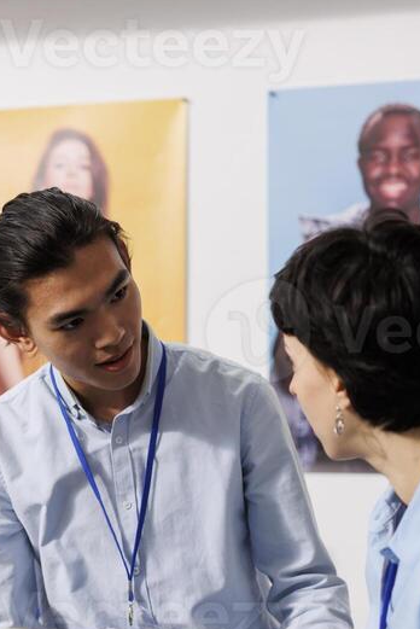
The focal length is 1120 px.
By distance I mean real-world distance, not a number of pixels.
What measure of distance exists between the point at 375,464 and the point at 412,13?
2.08m

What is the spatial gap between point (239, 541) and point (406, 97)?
5.77 feet

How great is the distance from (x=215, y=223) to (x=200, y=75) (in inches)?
17.2

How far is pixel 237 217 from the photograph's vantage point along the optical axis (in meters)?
3.25

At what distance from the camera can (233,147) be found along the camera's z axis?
326 centimetres

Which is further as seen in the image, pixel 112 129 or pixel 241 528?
pixel 112 129

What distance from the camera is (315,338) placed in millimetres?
1359

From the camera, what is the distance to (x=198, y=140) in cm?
329

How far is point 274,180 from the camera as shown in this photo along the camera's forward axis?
3.21 meters

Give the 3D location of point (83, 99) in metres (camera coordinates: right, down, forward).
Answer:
(-0.38, -0.64, 3.37)

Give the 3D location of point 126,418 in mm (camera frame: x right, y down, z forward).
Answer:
(-131, 162, 1750)

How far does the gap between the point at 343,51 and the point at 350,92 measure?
12 centimetres

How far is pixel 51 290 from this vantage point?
1.65 m

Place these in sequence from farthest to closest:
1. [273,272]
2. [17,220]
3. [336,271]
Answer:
[273,272] → [17,220] → [336,271]

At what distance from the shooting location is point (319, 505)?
3173mm

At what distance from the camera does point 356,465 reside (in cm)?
314

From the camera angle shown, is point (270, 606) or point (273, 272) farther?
point (273, 272)

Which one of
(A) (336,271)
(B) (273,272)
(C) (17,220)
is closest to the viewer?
(A) (336,271)

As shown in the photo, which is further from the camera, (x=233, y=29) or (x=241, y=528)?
(x=233, y=29)

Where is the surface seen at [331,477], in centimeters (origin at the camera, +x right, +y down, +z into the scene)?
(34, 46, 317)

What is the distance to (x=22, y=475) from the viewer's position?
1731 millimetres

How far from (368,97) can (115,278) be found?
1.72 meters

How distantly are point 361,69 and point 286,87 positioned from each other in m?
0.21
